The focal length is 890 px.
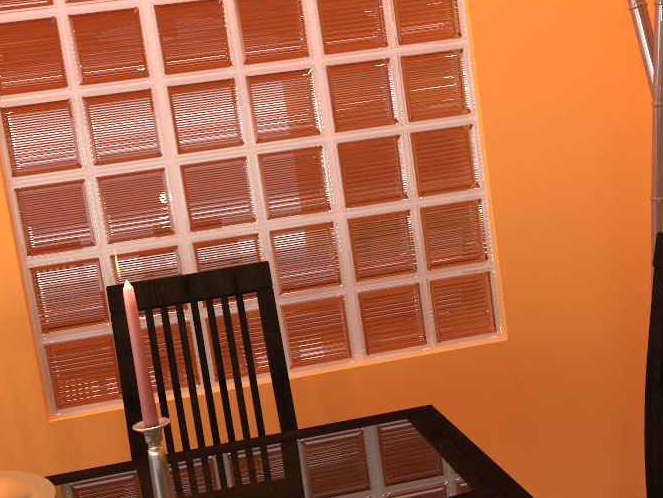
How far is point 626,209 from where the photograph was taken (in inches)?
85.0

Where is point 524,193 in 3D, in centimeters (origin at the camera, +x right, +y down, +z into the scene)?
(46, -13, 211)

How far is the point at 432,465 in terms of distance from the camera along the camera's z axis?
1.07 m

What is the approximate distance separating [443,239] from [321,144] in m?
0.37

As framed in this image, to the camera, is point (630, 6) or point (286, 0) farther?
point (286, 0)

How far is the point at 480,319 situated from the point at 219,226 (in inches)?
26.2

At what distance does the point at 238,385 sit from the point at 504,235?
2.85 ft

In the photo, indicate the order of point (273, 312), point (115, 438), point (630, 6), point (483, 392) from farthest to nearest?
point (483, 392) > point (115, 438) > point (630, 6) > point (273, 312)

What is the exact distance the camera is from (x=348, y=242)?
2.06 metres

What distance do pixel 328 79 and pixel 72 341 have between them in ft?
2.71

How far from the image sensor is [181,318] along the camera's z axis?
4.98 ft

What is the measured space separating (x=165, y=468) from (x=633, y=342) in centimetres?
156

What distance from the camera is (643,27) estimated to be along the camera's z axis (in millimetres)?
1848

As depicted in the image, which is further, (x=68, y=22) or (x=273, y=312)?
(x=68, y=22)

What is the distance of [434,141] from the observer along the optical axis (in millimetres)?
2088

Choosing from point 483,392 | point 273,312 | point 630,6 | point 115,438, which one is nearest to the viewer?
point 273,312

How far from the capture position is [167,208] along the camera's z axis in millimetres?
1997

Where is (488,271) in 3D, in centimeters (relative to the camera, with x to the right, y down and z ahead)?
(38, 5, 212)

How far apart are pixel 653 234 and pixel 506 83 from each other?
490 mm

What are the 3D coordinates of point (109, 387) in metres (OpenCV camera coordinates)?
(-0.50, 0.31, 2.01)

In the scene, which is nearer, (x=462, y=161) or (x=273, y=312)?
(x=273, y=312)

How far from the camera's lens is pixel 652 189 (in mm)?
1879

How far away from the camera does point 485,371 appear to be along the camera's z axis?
84.0 inches
